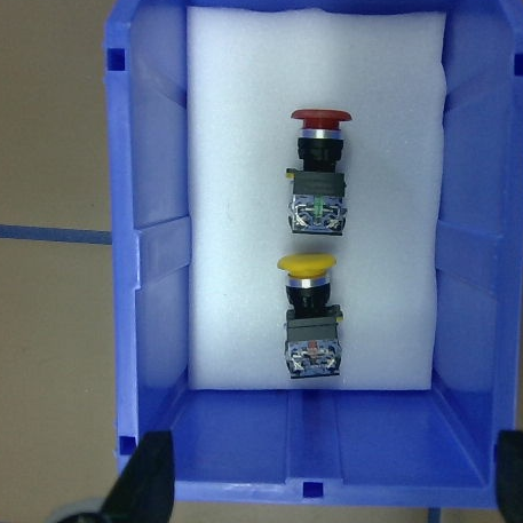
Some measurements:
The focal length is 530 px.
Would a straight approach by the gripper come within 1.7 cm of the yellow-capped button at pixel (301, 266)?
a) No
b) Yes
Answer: a
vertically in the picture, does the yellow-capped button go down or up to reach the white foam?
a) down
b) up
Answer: b
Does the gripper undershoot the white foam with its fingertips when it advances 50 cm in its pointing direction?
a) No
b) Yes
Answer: a
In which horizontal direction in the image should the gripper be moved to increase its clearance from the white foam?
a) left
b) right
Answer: b
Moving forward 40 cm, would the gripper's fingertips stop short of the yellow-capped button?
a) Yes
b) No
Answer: b
